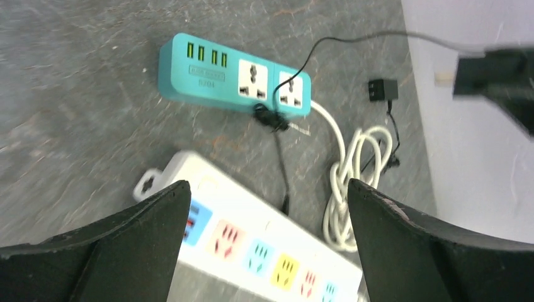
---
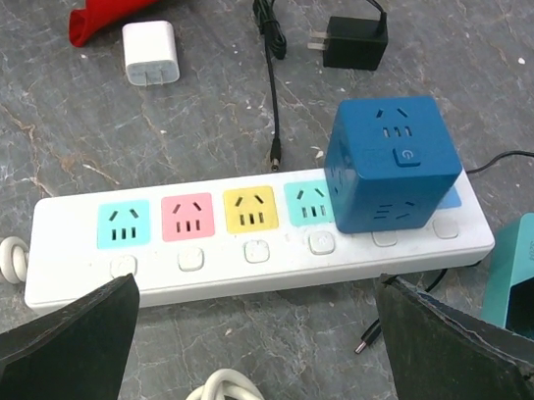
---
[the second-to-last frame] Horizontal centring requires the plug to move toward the left.
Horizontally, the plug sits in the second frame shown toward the right.
